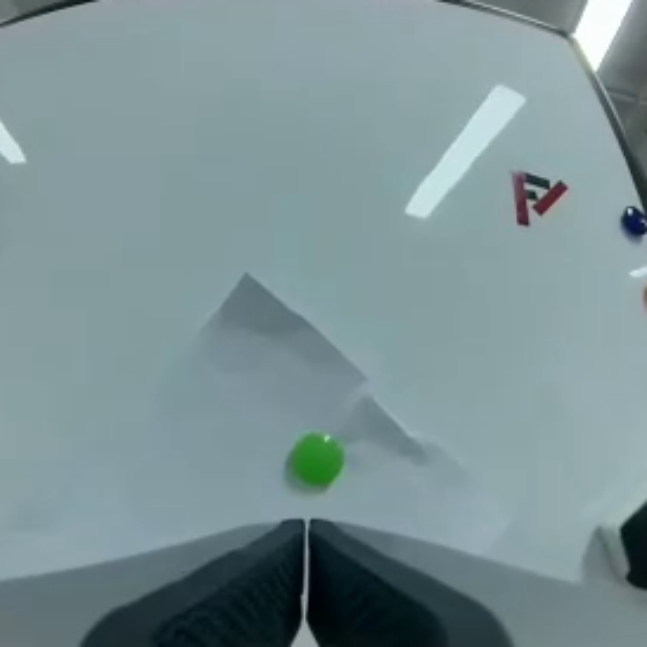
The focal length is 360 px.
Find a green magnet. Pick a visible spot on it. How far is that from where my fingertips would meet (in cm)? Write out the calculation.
Where the fingertips would meet: pixel (280, 511), depth ≈ 10.7 cm
Green magnet: pixel (316, 463), depth ≈ 20.2 cm
Forward = object depth - fingertip depth = 20.2 - 10.7 = 9.5 cm
Right of the fingertips ≈ 1.5 cm
Down from the fingertips ≈ 1.6 cm
Distance = √(forward² + right² + down²) = √(9.5² + 1.5² + 1.6²) = 9.7 cm
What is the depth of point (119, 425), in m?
0.207
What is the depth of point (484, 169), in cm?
26.2
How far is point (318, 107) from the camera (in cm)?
27.4
